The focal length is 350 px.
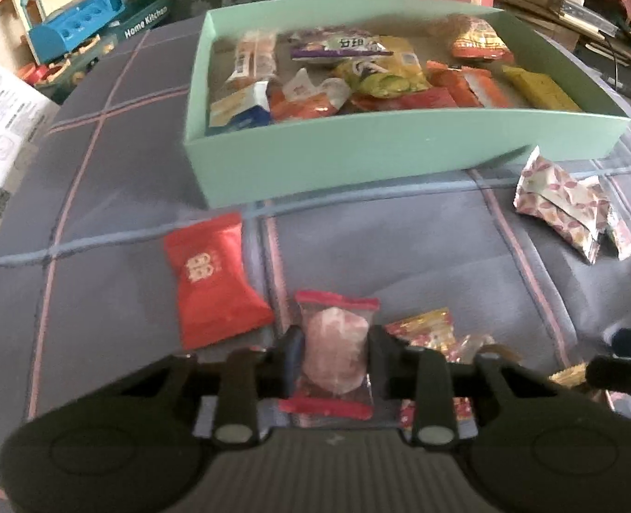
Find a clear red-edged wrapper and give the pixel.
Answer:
(335, 348)

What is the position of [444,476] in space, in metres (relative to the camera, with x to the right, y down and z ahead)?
(0.022, 0.038, 0.047)

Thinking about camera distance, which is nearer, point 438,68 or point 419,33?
point 438,68

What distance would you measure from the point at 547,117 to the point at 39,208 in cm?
41.4

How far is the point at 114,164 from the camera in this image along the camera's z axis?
244 millimetres

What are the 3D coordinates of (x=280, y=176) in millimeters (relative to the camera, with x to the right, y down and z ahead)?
(-22, -49, 205)

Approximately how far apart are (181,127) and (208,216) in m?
0.107

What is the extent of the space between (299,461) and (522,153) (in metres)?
0.268

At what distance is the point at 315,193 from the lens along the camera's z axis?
0.220 metres

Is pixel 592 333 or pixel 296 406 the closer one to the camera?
pixel 296 406

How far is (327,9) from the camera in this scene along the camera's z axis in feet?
1.021

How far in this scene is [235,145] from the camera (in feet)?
0.580

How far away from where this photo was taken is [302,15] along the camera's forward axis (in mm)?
313

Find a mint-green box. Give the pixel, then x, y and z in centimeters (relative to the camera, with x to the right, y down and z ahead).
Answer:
(376,149), at (3.7, -6.6, 20.0)

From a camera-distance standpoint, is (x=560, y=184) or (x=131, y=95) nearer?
(x=560, y=184)

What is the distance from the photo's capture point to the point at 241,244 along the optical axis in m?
0.196

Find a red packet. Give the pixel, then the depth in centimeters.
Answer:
[212, 278], 17.1 centimeters

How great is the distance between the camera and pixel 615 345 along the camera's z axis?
0.157 metres

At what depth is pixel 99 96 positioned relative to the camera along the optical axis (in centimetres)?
31.0

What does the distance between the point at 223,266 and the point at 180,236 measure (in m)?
0.041
